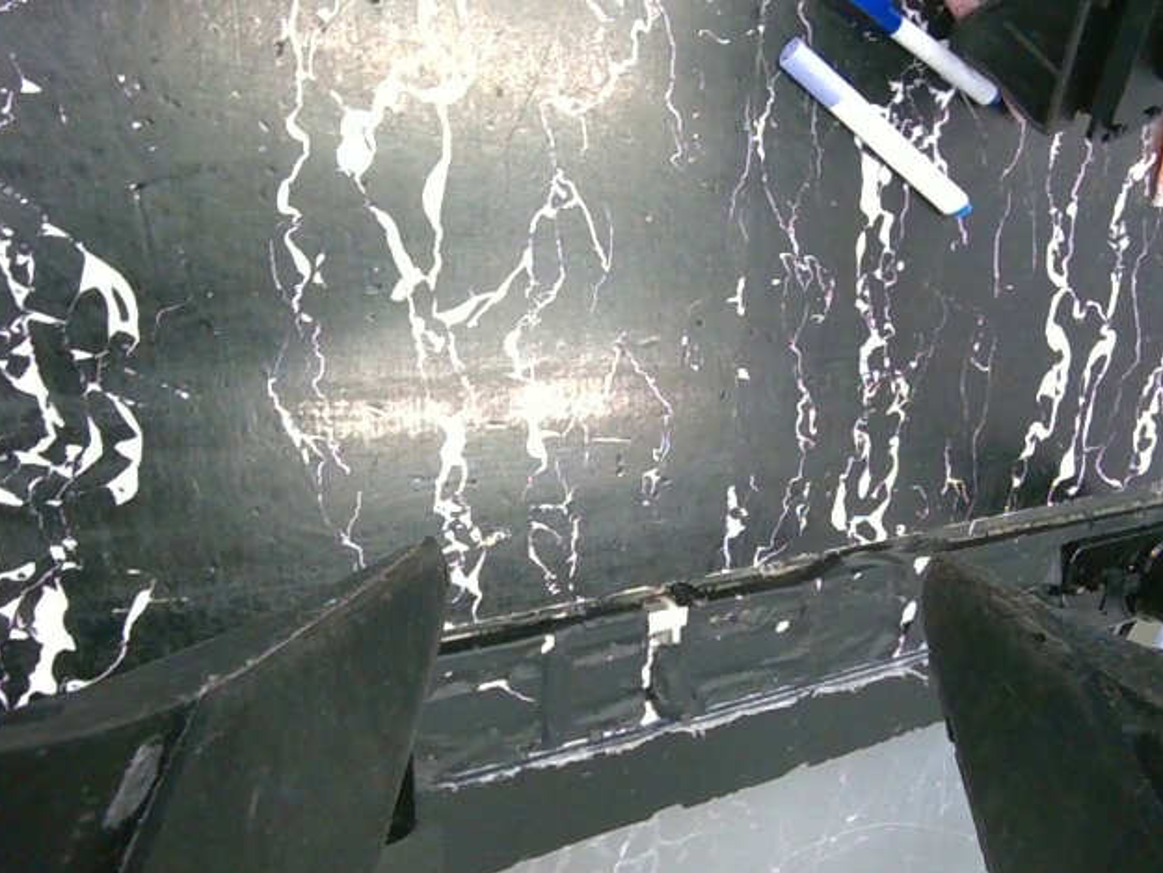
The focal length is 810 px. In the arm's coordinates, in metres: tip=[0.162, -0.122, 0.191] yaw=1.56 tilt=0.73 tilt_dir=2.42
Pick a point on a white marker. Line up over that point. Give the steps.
White marker: at (806, 66)
Spot straight below the gripper: (444, 366)
Gap right in the picture ≈ 0.155 m
Gap up in the picture ≈ 0.108 m
Picture right, in the arm's axes = (cos(yaw), sin(yaw)) = (cos(1.56), sin(1.56)) = (0.011, 1.000)
Picture up, in the arm's axes = (-sin(yaw), cos(yaw)) = (-1.000, 0.011)
Move = gap right · picture right + gap up · picture up = 0.155 · (0.011, 1.000) + 0.108 · (-1.000, 0.011) = (-0.106, 0.156) m
Target = tip + move = (0.162, -0.122) + (-0.106, 0.156) = (0.056, 0.034) m
Distance to move = √((-0.106)² + 0.156²) = 0.189 m
Lined up before moving (within 0.02 m)? 0.189 ≥ 0.02, so no
